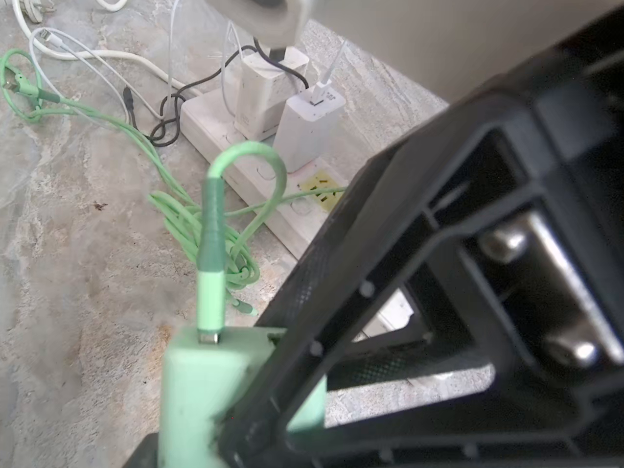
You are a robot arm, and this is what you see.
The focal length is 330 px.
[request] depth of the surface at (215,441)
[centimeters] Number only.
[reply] 7.2
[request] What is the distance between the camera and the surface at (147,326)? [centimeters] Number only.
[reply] 20.9
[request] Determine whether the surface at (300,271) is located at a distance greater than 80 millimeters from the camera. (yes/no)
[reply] Yes.
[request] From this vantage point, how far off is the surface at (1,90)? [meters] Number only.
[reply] 0.260
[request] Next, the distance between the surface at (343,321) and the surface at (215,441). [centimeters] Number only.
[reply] 4.1
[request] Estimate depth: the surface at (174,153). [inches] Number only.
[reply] 11.8
